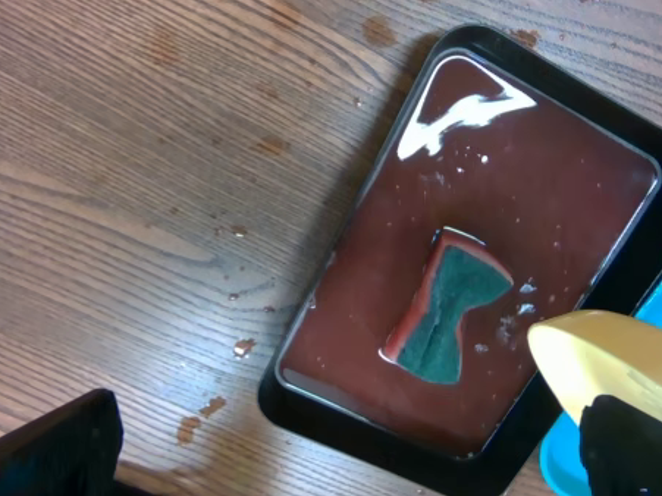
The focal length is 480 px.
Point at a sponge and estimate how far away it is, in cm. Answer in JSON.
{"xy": [466, 281], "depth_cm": 30.7}
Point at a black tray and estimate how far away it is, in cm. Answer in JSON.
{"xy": [473, 480], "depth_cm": 35.0}
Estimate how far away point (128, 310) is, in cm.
33.0
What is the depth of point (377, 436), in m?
0.35
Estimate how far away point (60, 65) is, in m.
0.29
